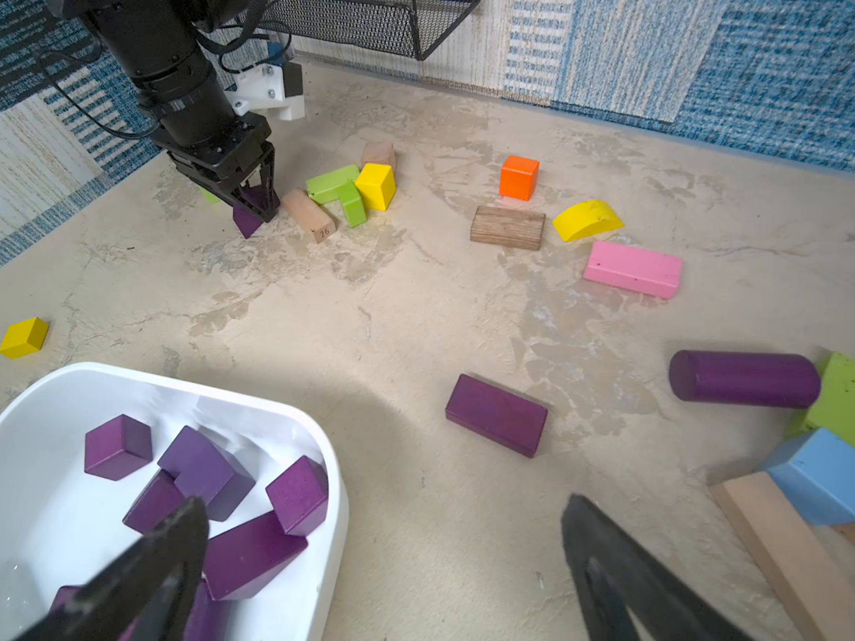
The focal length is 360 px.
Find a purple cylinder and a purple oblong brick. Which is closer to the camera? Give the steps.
Purple cylinder: at (745, 378), depth ≈ 20.8 cm
Purple oblong brick: at (496, 414), depth ≈ 23.4 cm
Compare the depths: 20.8 < 23.4
Closer to the camera: purple cylinder
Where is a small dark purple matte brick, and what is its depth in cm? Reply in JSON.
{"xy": [247, 221], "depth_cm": 38.2}
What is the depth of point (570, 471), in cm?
22.3
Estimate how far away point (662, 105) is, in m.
0.383
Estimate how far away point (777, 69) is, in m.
0.316
